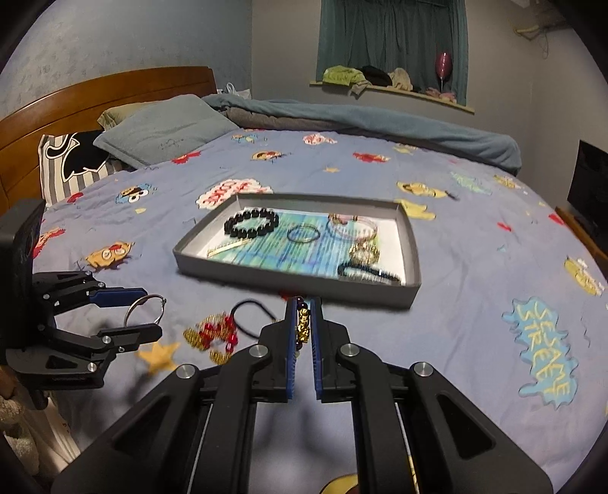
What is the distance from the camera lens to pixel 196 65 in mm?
1262

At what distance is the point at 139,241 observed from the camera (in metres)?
0.34

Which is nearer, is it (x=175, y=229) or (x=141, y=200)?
(x=175, y=229)

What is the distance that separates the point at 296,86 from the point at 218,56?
0.84 meters

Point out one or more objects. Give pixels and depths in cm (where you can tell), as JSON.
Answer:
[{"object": "thin ring bangle", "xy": [303, 234]}, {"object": "tray", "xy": [296, 275], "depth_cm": 23.0}, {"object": "black bead bracelet", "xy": [251, 222]}, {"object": "wooden headboard", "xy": [106, 87]}]

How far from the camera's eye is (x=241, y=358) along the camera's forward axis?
7.0cm

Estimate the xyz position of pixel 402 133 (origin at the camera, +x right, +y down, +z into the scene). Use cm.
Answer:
(48.8, -55.3, 94.6)

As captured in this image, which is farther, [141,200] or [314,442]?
[141,200]

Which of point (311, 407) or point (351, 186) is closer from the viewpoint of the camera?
point (311, 407)

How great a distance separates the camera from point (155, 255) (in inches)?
12.28

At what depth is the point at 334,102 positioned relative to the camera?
1.93 meters

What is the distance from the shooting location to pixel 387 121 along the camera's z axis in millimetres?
970

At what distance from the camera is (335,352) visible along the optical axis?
7.5 cm

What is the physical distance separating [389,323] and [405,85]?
241.0 centimetres

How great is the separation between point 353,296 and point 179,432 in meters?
0.21

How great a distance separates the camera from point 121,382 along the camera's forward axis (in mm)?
145

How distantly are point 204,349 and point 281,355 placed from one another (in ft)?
0.51

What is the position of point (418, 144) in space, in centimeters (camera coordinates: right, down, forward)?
(56.2, -49.7, 93.5)
